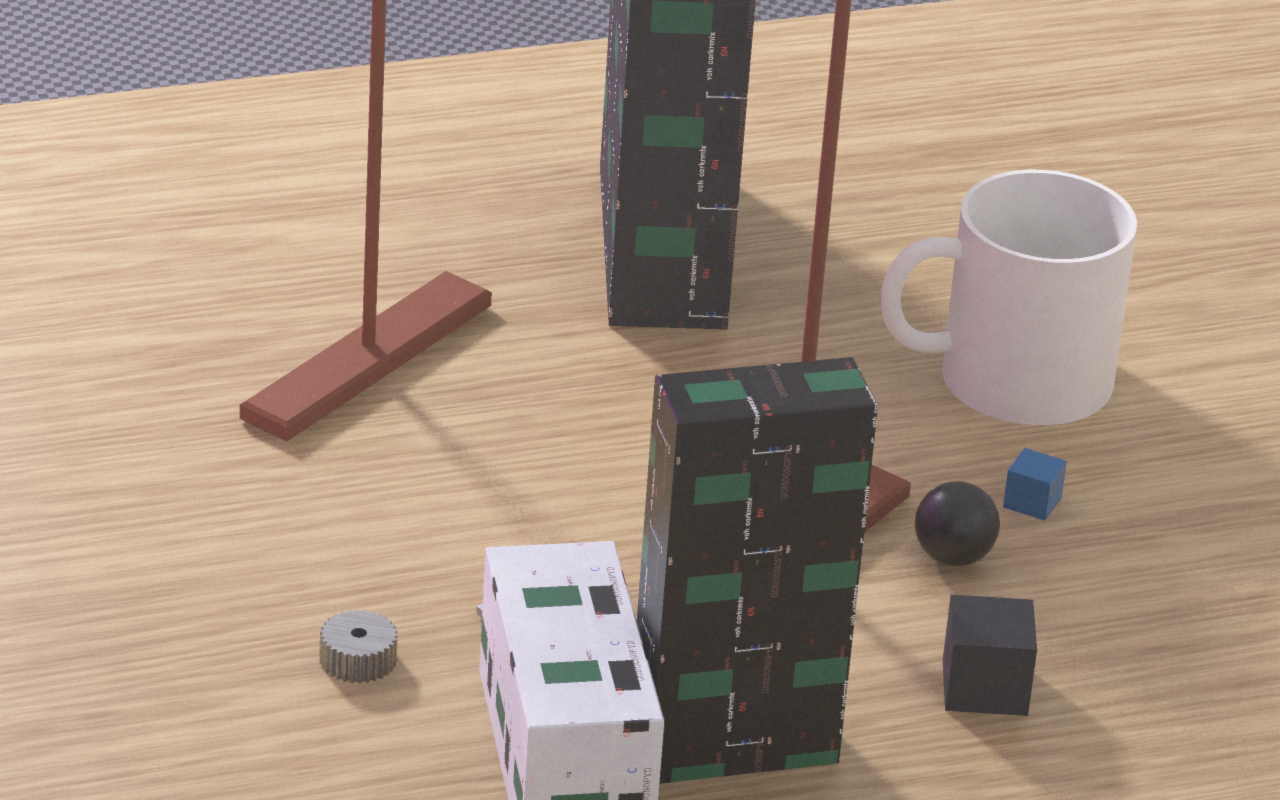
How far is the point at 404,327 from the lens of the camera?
7.193 feet

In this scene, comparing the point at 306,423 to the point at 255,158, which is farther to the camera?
the point at 255,158

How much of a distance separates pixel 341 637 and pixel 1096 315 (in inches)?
16.63

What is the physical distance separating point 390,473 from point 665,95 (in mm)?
230

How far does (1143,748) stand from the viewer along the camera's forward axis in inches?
77.47

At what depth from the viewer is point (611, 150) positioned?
2247 mm

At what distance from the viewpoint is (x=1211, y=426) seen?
7.167 ft

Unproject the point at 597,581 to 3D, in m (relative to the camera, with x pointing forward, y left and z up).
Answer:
(1.929, 0.019, -0.079)

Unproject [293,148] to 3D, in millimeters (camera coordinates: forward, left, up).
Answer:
(2352, 184, 134)

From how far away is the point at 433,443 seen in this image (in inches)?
83.92

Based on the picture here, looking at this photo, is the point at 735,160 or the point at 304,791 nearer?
the point at 304,791

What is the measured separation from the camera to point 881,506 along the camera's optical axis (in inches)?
82.40

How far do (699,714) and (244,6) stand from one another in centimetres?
216.7

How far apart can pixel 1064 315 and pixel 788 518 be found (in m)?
0.328

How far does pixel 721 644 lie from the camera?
6.200ft

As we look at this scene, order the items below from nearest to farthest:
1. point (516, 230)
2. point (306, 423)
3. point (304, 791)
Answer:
point (304, 791) → point (306, 423) → point (516, 230)

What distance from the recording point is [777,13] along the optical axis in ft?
13.232
